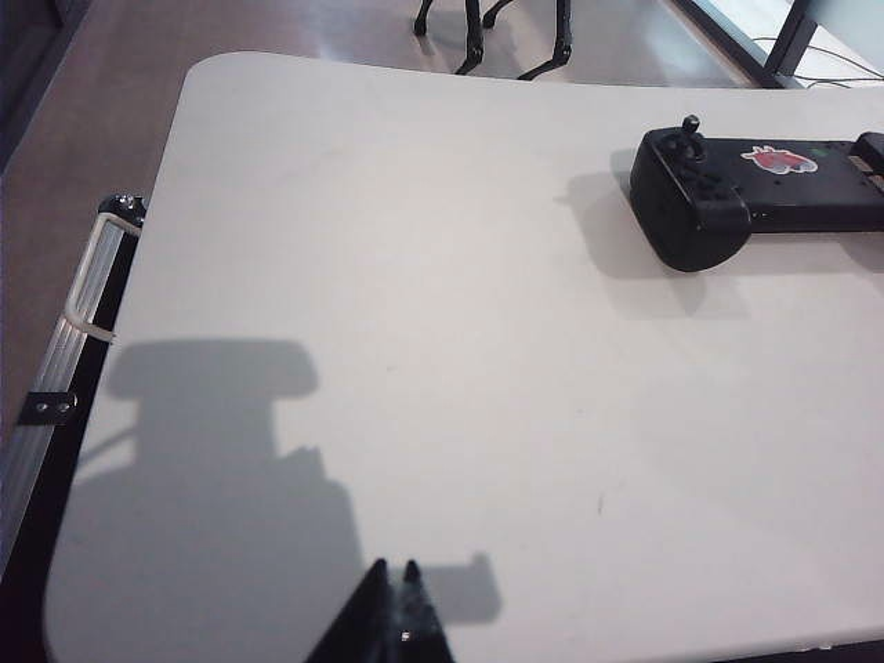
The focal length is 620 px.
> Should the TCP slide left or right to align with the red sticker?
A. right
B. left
A.
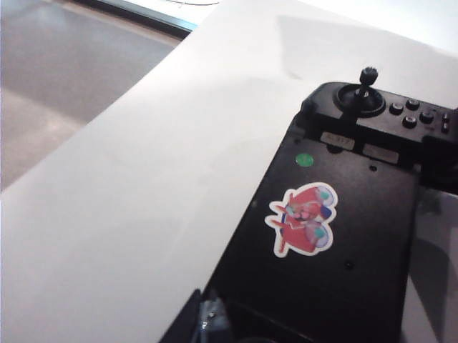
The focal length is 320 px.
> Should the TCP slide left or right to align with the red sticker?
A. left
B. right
B.
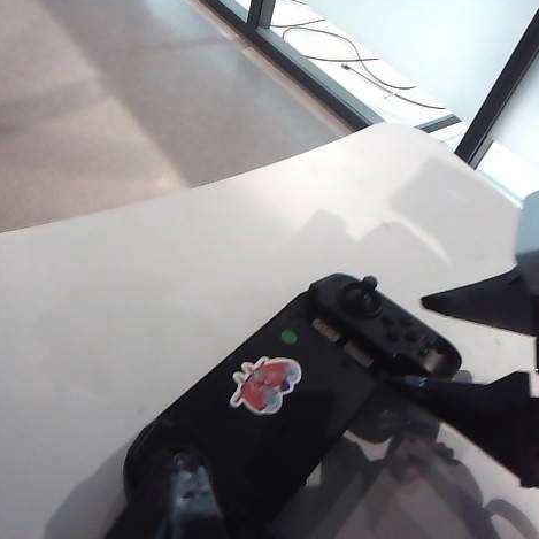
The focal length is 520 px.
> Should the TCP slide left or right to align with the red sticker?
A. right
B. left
A.
